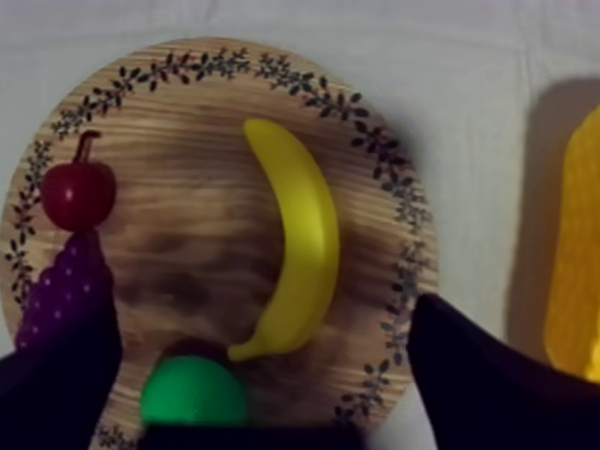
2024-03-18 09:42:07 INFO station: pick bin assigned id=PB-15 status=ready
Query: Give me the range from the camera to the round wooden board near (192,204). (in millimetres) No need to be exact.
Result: 291
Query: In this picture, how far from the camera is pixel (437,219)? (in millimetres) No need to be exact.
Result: 286
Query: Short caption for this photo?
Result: Toy fruit on a wooden plate
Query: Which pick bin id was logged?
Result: PB-15
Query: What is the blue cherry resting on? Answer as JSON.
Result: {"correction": "the cherry is red, not blue", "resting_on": "wooden board"}
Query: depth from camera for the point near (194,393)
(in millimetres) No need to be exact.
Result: 239
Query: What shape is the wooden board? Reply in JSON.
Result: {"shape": "round"}
